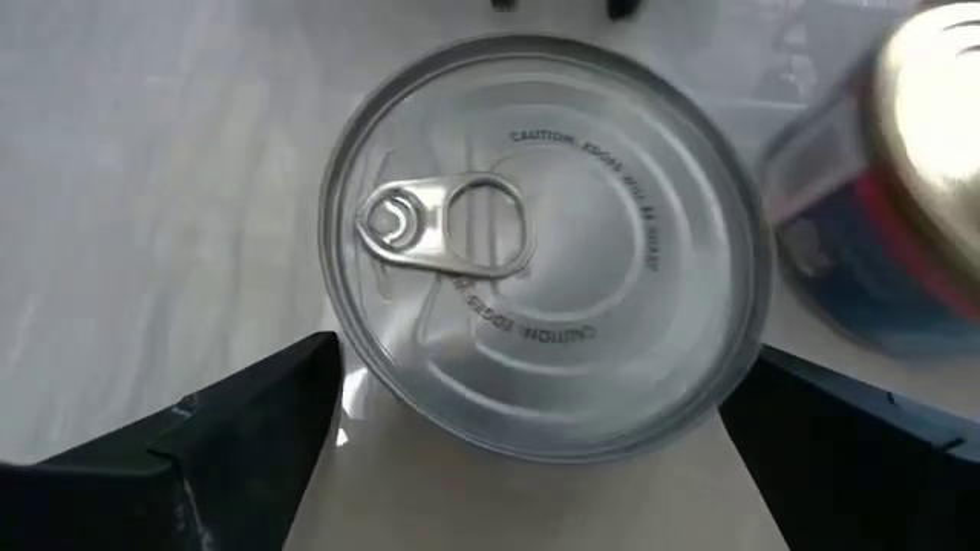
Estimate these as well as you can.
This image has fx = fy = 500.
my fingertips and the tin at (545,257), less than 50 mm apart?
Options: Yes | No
Yes
